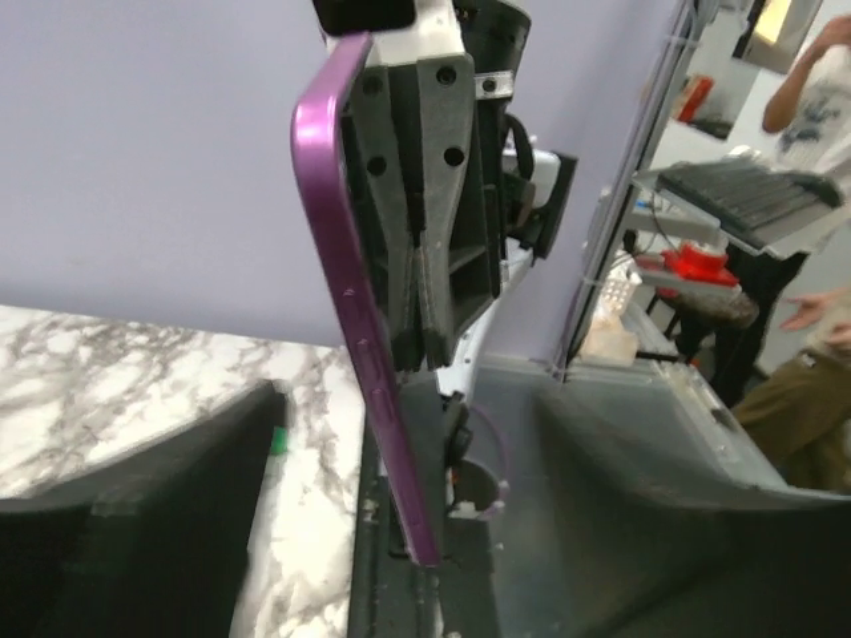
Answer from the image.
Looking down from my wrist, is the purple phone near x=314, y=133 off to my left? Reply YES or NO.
YES
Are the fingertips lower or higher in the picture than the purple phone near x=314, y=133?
lower
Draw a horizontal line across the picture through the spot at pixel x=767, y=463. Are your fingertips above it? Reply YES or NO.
YES
